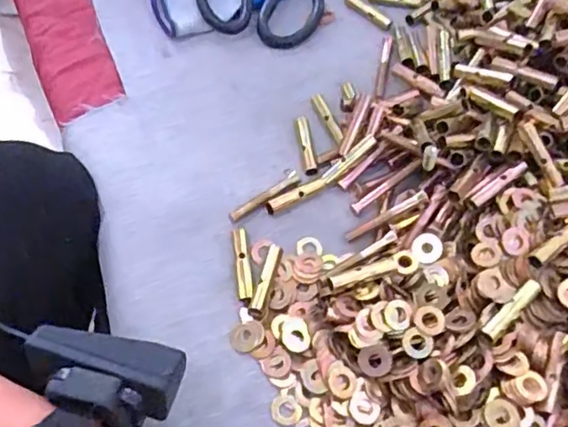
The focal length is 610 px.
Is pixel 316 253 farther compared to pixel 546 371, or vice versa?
pixel 316 253

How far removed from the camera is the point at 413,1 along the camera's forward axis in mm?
478

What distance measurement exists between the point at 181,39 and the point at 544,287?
30.3cm

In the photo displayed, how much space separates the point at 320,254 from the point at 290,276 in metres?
0.025

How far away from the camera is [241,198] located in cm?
37.9

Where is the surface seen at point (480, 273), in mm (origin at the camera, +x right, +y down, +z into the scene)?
(111, 34, 344)

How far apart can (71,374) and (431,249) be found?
213 mm

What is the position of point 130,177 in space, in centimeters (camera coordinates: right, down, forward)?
(-9.7, -2.3, 38.4)

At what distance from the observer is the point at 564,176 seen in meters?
0.360

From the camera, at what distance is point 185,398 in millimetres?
323

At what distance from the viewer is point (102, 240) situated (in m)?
0.371

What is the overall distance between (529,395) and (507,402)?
1.2 centimetres

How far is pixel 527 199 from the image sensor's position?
0.362 m

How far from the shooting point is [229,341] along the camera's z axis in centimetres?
34.5

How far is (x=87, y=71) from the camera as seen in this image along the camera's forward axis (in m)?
0.438

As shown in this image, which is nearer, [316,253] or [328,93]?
[316,253]

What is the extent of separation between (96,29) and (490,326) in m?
0.342

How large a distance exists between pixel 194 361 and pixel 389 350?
0.350 feet

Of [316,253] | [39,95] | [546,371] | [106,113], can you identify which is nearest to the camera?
[546,371]

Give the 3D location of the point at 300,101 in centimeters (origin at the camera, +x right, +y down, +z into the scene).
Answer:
(1.2, -7.9, 42.9)

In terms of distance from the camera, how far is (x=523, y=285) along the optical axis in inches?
13.29

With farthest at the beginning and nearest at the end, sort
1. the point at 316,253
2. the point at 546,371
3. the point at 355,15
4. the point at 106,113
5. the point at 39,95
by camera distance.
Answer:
the point at 39,95 > the point at 355,15 > the point at 106,113 > the point at 316,253 > the point at 546,371

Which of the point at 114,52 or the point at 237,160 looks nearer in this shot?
the point at 237,160
